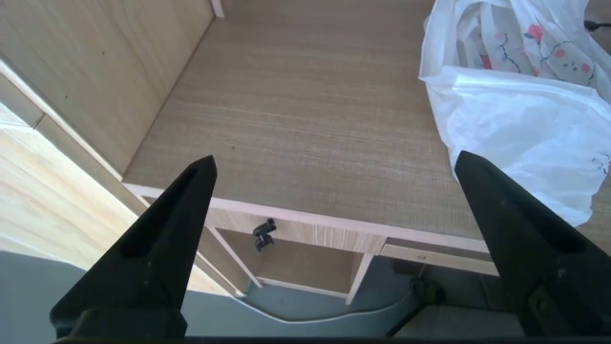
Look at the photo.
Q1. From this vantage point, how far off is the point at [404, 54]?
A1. The point at [404, 54] sits about 48.6 centimeters away.

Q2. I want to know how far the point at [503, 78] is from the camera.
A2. Roughly 28.6 centimeters from the viewpoint.

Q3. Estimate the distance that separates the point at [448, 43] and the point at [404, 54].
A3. Around 12.4 centimeters, point to point.

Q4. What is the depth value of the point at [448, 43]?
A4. It's 36.7 centimeters away.

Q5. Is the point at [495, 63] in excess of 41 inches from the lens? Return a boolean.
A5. false

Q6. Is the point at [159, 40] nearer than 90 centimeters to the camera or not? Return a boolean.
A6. true

